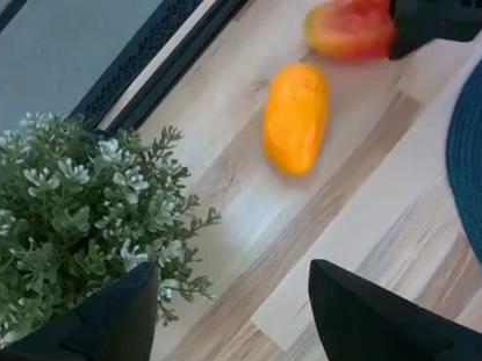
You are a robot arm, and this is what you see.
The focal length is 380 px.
Operator: The arm must reach the bushy potted plant, starting from the orange pepper at (295,117); which direction across the image is that, left or right?
Robot: left
Operator: If the picture were mirrored top-to-bottom, would the orange pepper at (295,117) then sit nearer the bottom edge than the bushy potted plant?
Robot: yes
Operator: If the orange pepper at (295,117) slid into the bushy potted plant, which way would the bushy potted plant get knocked from the camera's view, left or right?
Robot: left
Operator: Suppose you skip the orange pepper at (295,117) except when it is nearer the camera than the bushy potted plant. Do you skip the orange pepper at (295,117)?
Robot: yes
